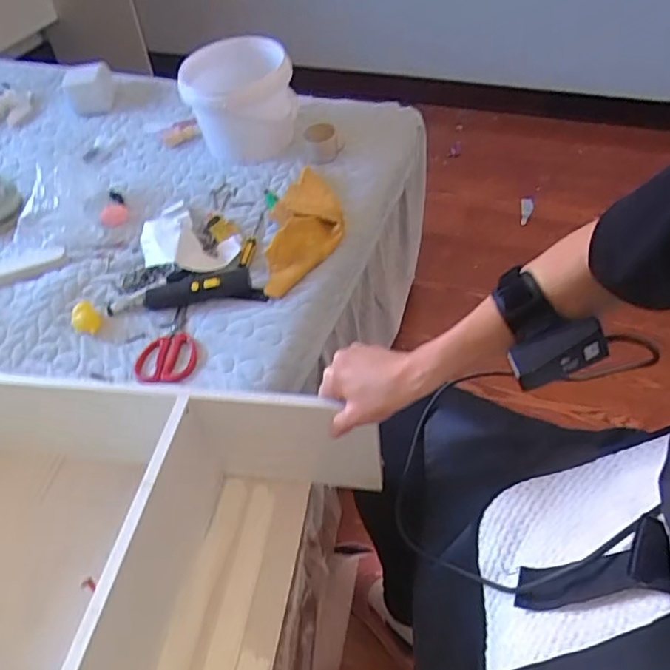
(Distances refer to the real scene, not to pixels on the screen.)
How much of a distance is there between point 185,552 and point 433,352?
0.355m

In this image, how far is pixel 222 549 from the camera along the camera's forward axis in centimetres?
63.9

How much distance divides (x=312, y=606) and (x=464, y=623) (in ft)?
0.514

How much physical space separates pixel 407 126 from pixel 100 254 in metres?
0.630

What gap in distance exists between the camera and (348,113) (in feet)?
3.769

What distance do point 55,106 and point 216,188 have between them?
1.609 ft

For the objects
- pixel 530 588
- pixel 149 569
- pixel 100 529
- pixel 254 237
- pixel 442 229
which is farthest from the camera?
pixel 442 229

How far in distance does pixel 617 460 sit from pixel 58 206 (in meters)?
0.935

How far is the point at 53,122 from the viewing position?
50.19 inches

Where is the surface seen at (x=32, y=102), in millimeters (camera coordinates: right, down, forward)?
(-694, -533, 1360)

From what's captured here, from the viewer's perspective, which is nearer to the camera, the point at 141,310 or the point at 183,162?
the point at 141,310

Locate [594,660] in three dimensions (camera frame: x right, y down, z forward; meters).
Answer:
(0.153, 0.192, 0.350)

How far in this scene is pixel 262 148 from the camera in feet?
3.935

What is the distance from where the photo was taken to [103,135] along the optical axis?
1.245 metres

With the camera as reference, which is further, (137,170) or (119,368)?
(137,170)

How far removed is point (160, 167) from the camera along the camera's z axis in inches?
44.64

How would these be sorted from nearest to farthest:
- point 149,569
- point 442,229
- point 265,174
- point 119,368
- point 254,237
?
point 149,569, point 119,368, point 254,237, point 265,174, point 442,229

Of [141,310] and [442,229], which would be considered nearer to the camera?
[141,310]

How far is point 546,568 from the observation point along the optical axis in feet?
1.431

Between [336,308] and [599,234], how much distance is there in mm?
502

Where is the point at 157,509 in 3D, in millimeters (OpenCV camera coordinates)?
(-190, 188, 637)

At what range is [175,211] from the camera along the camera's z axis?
3.400 feet

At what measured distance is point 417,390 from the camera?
1.598 feet
